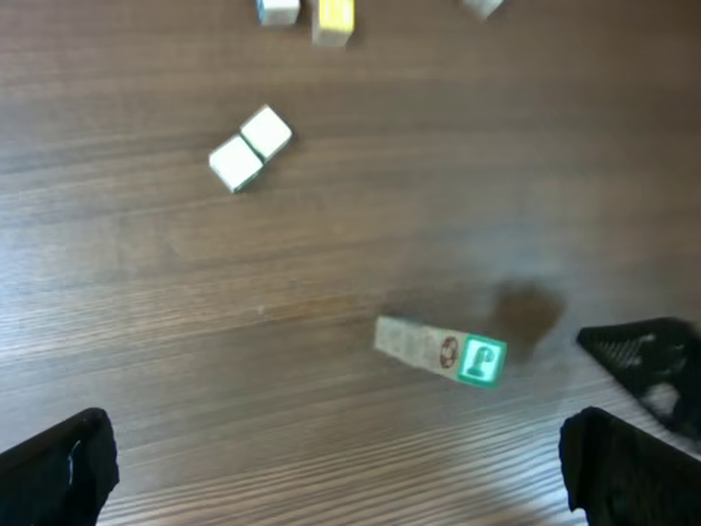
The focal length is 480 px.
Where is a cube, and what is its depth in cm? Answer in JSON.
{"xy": [237, 165], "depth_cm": 37.5}
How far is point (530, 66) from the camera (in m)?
0.493
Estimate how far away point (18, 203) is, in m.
0.358
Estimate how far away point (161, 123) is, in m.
0.389
